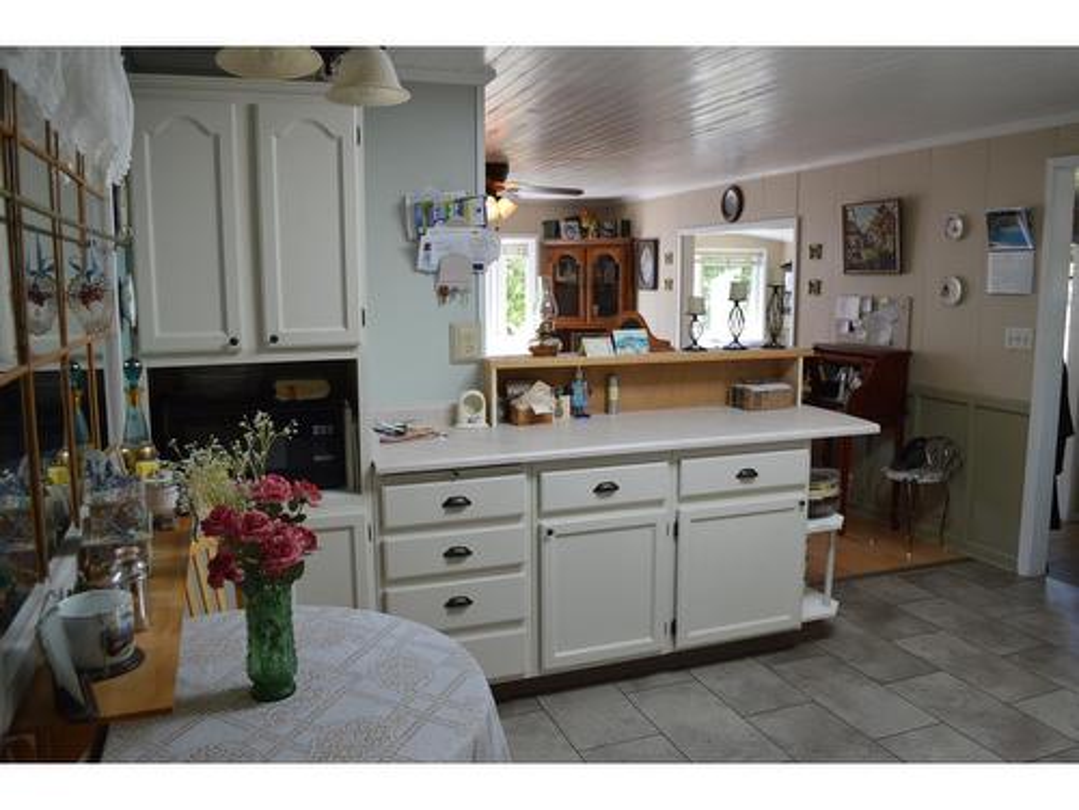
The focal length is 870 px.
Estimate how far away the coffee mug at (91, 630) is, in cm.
127.7
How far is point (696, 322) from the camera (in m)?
3.846
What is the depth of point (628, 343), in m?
3.530
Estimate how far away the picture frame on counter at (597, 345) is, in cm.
344.1
